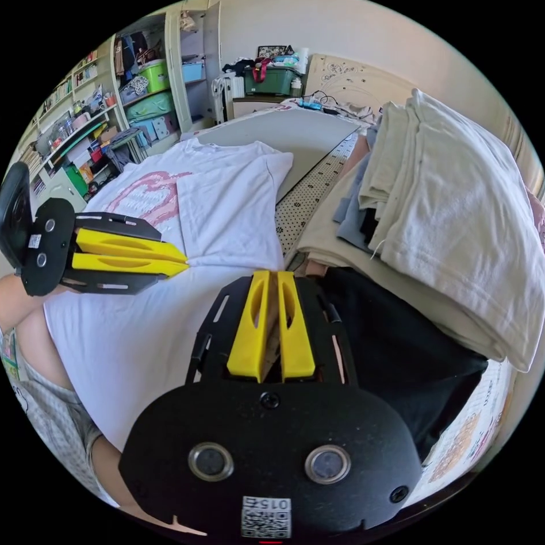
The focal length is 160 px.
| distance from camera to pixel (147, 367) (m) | 0.28 |
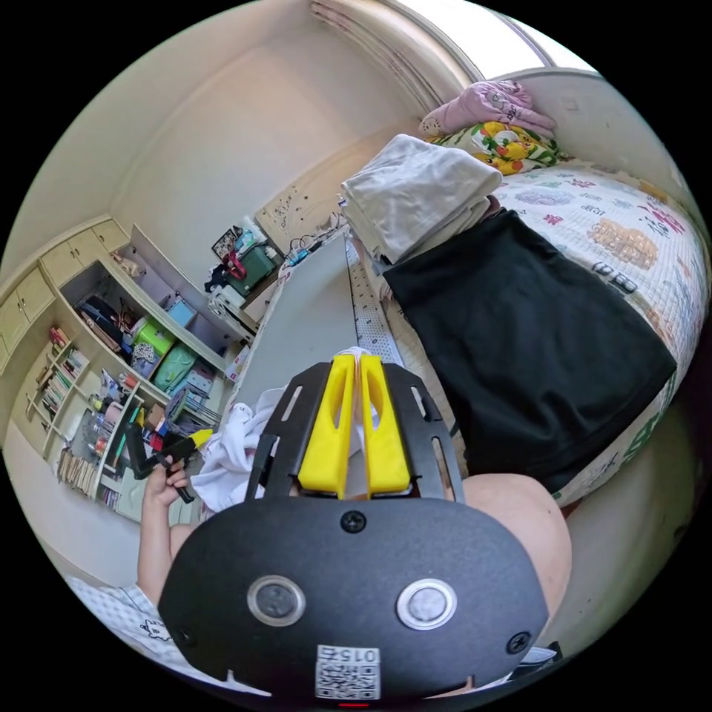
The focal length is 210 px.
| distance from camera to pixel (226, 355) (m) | 4.93 |
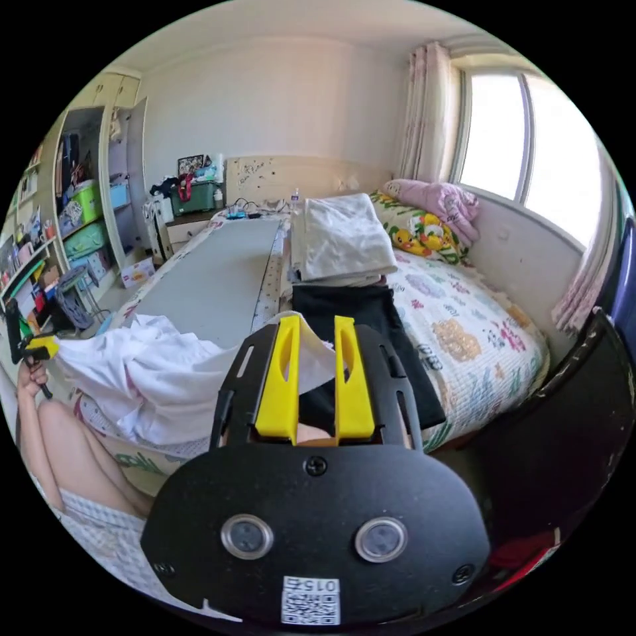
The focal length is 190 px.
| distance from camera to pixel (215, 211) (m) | 3.20 |
